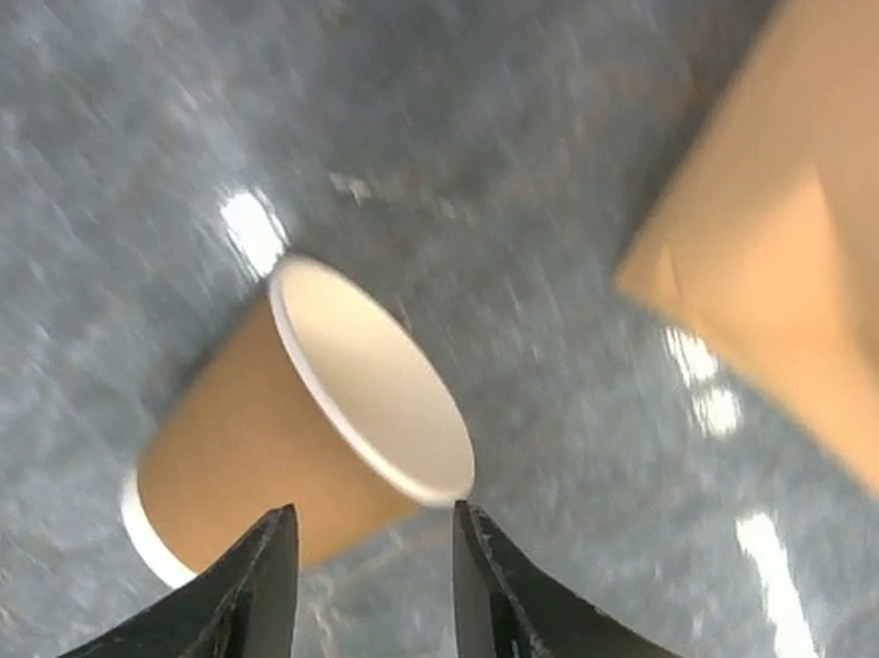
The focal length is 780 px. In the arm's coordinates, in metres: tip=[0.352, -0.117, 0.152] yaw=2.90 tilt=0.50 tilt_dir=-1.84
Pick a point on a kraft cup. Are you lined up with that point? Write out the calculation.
Kraft cup: at (319, 411)
Spot straight below the gripper: (372, 339)
Gap right in the image ≈ -0.013 m
Gap up in the image ≈ 0.000 m
Image right, in the arm's axes = (cos(yaw), sin(yaw)) = (cos(2.90), sin(2.90)) = (-0.971, 0.239)
Image up, in the arm's axes = (-sin(yaw), cos(yaw)) = (-0.239, -0.971)
Move = gap right × image right + gap up × image up = -0.013 × (-0.971, 0.239) + 0.000 × (-0.239, -0.971) = (0.013, -0.003) m
Goal = tip + move = (0.352, -0.117) + (0.013, -0.003) = (0.365, -0.120) m
Length of the move = √(0.013² + (-0.003)²) = 0.013 m
Lined up (within 0.02 m)? 0.013 < 0.02, so yes
